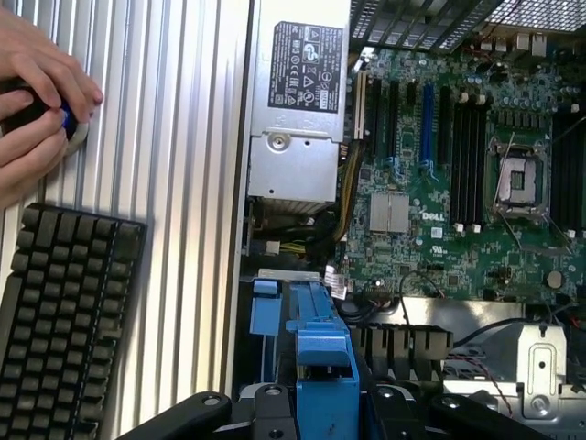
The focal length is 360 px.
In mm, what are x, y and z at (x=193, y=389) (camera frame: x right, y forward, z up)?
(-112, 406, -187)

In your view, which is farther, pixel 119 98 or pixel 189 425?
pixel 119 98

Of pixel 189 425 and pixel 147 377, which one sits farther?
pixel 147 377

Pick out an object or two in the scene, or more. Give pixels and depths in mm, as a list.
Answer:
- black keyboard (65,321): 358 mm

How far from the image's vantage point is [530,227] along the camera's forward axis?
1.361 feet

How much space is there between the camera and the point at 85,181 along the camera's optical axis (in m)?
0.40

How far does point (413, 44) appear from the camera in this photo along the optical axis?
407mm

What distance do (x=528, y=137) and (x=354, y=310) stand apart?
0.29 meters

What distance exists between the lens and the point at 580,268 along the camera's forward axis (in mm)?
418

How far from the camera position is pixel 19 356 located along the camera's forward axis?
0.35 m

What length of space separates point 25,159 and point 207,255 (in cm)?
19.8

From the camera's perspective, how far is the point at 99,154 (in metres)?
0.40

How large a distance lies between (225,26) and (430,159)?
0.28 metres

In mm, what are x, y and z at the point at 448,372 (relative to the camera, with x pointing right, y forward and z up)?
(147, 337, -140)

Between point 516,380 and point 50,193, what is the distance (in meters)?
0.51

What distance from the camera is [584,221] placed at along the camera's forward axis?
1.349ft

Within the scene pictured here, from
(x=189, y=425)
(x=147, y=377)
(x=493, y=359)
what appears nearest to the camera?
(x=189, y=425)

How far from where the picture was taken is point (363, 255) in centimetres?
40.0
